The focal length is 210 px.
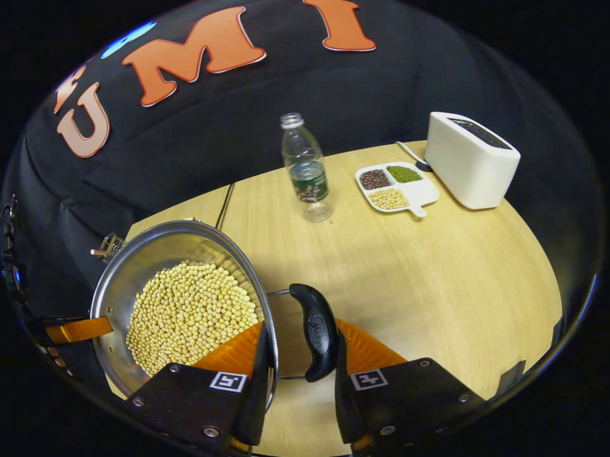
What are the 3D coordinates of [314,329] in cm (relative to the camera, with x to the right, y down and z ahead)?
(0.6, 6.8, 10.6)

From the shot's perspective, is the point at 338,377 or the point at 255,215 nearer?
the point at 338,377

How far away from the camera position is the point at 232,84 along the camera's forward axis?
317 millimetres

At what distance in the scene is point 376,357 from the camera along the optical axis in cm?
8.0

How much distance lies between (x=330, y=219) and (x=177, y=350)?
33.3cm

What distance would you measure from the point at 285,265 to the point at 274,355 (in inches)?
8.89

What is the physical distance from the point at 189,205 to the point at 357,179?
0.46 metres

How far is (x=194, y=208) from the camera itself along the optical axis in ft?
1.64

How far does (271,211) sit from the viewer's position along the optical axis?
415mm

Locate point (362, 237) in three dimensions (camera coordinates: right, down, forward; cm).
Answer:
(9.4, 1.7, 32.2)

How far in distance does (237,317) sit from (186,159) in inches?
20.30

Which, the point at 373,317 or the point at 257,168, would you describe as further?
the point at 257,168

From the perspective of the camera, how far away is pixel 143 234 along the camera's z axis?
18.8 centimetres

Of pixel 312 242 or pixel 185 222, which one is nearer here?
pixel 185 222

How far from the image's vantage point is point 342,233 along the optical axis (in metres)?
0.34

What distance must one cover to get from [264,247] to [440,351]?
340 mm

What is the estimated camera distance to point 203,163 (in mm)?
498

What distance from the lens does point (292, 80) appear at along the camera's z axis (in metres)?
0.33

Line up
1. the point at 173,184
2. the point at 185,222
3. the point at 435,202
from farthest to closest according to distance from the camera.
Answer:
the point at 173,184 > the point at 435,202 > the point at 185,222

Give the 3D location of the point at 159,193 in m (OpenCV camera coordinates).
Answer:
(-0.488, -0.139, 0.547)

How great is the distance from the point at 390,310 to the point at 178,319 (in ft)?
0.88

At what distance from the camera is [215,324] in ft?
0.58

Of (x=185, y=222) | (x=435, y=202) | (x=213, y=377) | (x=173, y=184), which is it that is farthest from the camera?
(x=173, y=184)
